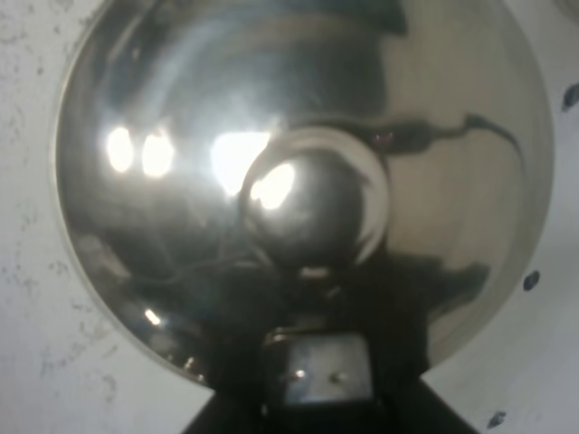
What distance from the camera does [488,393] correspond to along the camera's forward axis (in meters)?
0.29

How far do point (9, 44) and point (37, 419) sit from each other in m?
0.15

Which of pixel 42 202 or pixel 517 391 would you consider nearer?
pixel 42 202

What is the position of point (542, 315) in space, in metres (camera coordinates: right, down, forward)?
(0.126, 0.049, 0.280)

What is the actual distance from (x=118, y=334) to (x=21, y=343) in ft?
0.12

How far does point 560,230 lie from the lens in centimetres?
25.8

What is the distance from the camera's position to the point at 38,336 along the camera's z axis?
215mm

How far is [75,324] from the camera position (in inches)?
8.50

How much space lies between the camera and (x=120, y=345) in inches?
8.84

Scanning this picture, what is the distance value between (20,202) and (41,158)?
0.061ft

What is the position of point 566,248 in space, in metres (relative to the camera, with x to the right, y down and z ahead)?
(0.131, 0.014, 0.264)

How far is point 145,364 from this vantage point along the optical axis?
232 millimetres

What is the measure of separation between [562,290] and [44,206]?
0.781 ft

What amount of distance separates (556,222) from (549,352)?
0.08 metres

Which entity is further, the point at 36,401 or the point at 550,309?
the point at 550,309

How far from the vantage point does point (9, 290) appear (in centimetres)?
20.4

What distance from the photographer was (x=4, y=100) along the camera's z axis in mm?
177

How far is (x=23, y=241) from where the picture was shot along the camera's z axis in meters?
0.20

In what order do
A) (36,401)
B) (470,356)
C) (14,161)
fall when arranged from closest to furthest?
(14,161), (36,401), (470,356)

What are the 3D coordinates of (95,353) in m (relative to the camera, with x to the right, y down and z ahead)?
(-0.079, 0.055, 0.224)

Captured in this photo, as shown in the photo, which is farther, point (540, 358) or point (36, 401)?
point (540, 358)

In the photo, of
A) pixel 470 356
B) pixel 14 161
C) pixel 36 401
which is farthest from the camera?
pixel 470 356

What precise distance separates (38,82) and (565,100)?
0.20m
